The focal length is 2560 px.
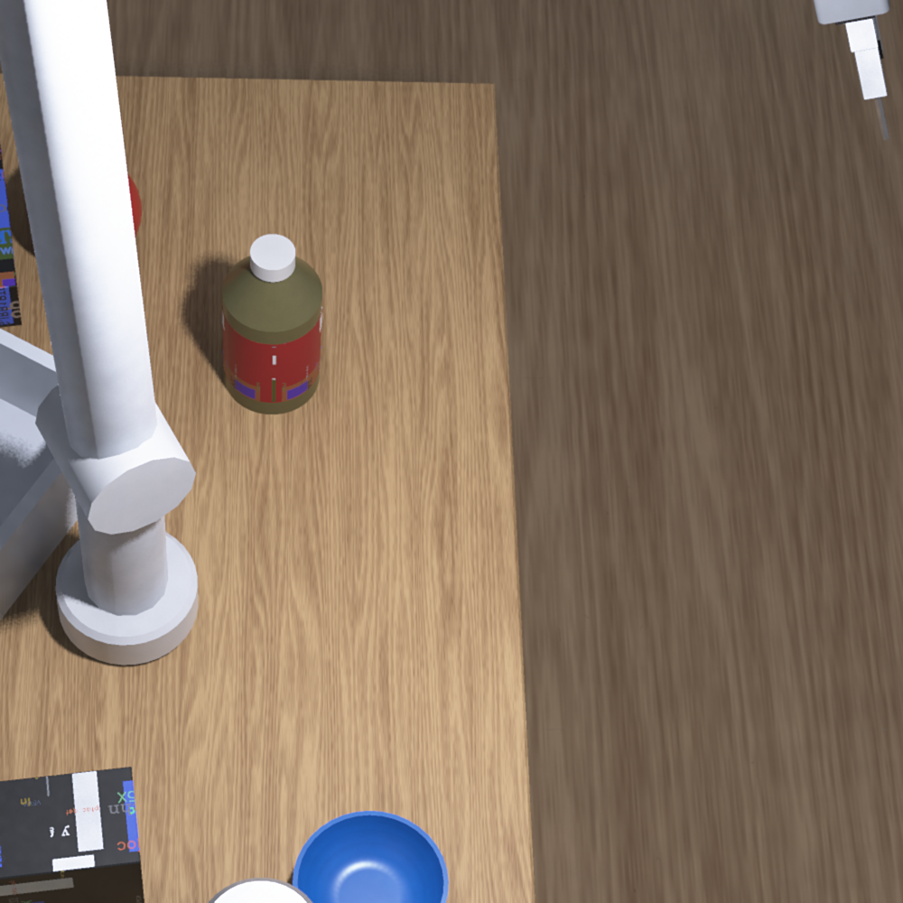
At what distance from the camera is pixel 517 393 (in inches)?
100.24

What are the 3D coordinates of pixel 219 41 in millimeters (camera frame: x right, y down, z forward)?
(-251, -445, 2774)

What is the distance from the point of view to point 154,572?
163.4cm

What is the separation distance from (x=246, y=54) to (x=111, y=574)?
4.121ft

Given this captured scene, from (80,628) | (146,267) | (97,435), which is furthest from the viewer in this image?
(146,267)

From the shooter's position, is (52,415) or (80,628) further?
(80,628)

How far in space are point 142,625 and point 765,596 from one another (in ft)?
3.04

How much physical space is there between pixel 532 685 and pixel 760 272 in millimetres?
548

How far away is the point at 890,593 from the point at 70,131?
54.18 inches

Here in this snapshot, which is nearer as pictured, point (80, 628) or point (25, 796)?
point (25, 796)

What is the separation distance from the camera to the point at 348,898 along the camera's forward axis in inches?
62.85

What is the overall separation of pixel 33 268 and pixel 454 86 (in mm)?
359

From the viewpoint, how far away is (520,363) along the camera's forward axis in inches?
101.03

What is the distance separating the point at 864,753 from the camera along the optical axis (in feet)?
7.72

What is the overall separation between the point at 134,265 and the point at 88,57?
18.8cm

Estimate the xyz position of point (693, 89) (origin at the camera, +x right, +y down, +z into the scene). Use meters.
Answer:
(0.263, -0.393, 2.779)

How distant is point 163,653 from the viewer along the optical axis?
167.9cm

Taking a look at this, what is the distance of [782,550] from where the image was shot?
2.47m

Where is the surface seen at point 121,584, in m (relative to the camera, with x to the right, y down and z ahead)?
(-0.210, 0.085, 1.627)

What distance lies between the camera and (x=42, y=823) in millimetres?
1510

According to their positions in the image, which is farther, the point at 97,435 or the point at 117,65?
the point at 117,65

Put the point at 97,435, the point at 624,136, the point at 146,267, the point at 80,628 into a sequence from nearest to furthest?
the point at 97,435
the point at 80,628
the point at 146,267
the point at 624,136

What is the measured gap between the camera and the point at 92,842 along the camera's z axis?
1505mm
